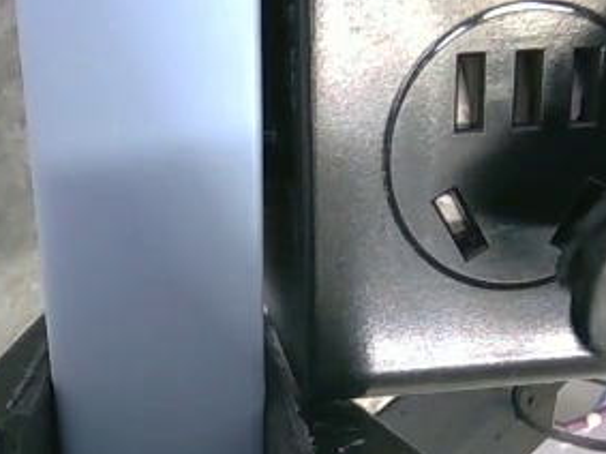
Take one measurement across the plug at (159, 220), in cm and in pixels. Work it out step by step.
True size ≈ 2.5 cm
Edge pixels: (36, 226), (259, 216)
Size in pixels = sqrt((259 - 36)^2 + (226 - 216)^2) = 223 px
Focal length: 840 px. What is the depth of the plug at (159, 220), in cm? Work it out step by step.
Distance from the camera = focal length * true size / size in pixels = 840 * 2.5 / 223 = 9.4 cm
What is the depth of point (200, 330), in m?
0.100
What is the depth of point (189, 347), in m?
0.100
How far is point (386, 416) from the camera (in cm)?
39.3
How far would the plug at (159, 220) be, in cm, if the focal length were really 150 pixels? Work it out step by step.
Distance from the camera = focal length * true size / size in pixels = 150 * 2.5 / 223 = 1.7 cm
